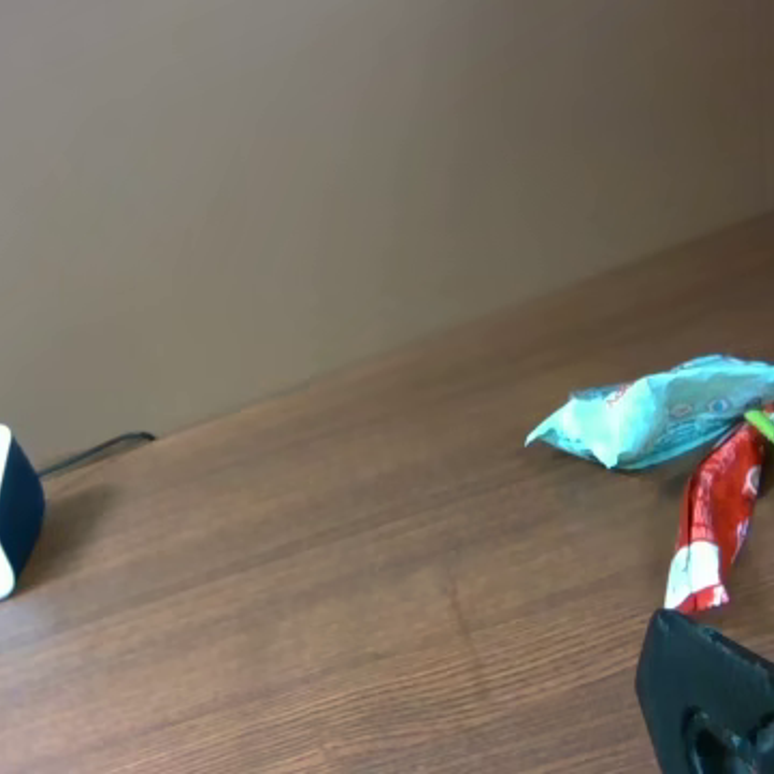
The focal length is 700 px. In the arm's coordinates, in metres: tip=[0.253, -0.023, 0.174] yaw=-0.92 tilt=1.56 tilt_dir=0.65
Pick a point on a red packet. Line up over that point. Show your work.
Red packet: pixel (723, 486)
Going straight down, the gripper lands: below the picture
Gap right in the picture ≈ 0.154 m
Gap up in the picture ≈ 0.210 m
Picture right, in the arm's axes = (cos(yaw), sin(yaw)) = (cos(-0.92), sin(-0.92)) = (0.606, -0.796)
Picture up, in the arm's axes = (-sin(yaw), cos(yaw)) = (0.796, 0.606)
Move = gap right * picture right + gap up * picture up = 0.154 * (0.606, -0.796) + 0.210 * (0.796, 0.606) = (0.260, 0.005) m
Target = tip + move = (0.253, -0.023) + (0.260, 0.005) = (0.513, -0.018) m
Distance to move = sqrt(0.260^2 + 0.005^2) = 0.260 m
Lined up to begin with (within 0.02 m)? 0.260 >= 0.02, so no
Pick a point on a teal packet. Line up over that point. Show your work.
Teal packet: pixel (637, 422)
Going straight down, the gripper lands: below the picture
Gap right in the picture ≈ 0.130 m
Gap up in the picture ≈ 0.244 m
Picture right, in the arm's axes = (cos(yaw), sin(yaw)) = (cos(-0.92), sin(-0.92)) = (0.606, -0.796)
Picture up, in the arm's axes = (-sin(yaw), cos(yaw)) = (0.796, 0.606)
Move = gap right * picture right + gap up * picture up = 0.130 * (0.606, -0.796) + 0.244 * (0.796, 0.606) = (0.273, 0.044) m
Target = tip + move = (0.253, -0.023) + (0.273, 0.044) = (0.526, 0.021) m
Distance to move = sqrt(0.273^2 + 0.044^2) = 0.277 m
Lined up to begin with (within 0.02 m)? 0.277 >= 0.02, so no
